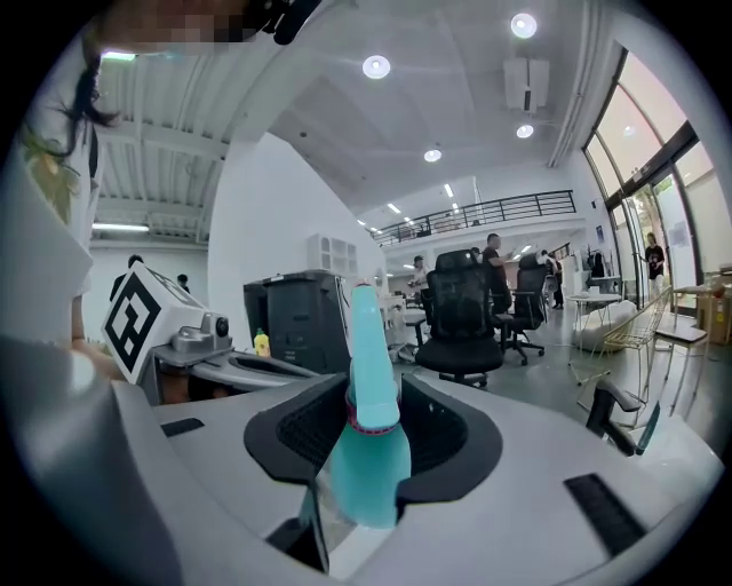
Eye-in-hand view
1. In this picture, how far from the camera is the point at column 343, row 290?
Approximately 4.8ft.
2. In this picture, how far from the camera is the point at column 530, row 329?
Approximately 4.2ft.
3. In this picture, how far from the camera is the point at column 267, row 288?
Approximately 4.0ft.
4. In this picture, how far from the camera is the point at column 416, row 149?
Approximately 13.9ft.
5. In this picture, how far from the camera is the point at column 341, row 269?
Approximately 9.5ft.
